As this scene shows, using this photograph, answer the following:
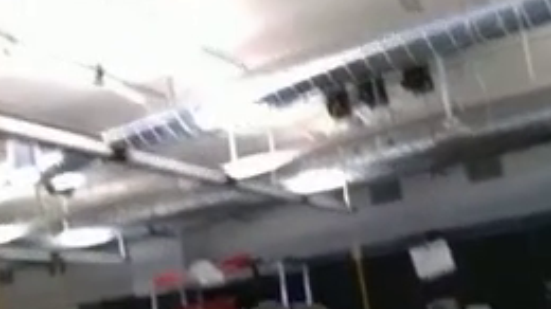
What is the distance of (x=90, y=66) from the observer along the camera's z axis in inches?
155.19

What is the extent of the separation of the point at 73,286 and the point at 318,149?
7.992ft

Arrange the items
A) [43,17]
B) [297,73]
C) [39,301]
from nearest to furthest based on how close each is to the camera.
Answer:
1. [43,17]
2. [297,73]
3. [39,301]

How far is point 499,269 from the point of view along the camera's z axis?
4.68 metres

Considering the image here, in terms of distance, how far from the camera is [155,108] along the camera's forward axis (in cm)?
436.8

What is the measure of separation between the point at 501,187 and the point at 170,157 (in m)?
2.36

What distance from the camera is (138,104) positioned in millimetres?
4411

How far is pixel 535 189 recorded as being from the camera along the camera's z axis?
16.123ft

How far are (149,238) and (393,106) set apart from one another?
2397 mm

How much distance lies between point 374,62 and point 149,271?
8.680ft

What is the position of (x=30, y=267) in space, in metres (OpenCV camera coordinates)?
(-2.141, 0.988, 5.800)

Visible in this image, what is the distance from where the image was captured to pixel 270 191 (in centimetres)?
530.8

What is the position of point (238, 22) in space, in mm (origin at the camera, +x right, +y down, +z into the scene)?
(-209, -712, 3809)

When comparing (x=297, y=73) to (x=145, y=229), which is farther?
(x=145, y=229)

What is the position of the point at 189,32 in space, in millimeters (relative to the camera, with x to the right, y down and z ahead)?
(-478, -661, 3820)

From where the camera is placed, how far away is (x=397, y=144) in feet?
16.11

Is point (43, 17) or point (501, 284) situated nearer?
point (43, 17)

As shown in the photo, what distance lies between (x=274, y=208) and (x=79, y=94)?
1940 mm

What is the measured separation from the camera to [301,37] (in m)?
4.02

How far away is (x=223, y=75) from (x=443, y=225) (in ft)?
6.52

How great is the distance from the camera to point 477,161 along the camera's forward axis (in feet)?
16.90

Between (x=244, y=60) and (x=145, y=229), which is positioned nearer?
(x=244, y=60)

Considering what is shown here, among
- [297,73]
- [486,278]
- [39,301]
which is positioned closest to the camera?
[297,73]
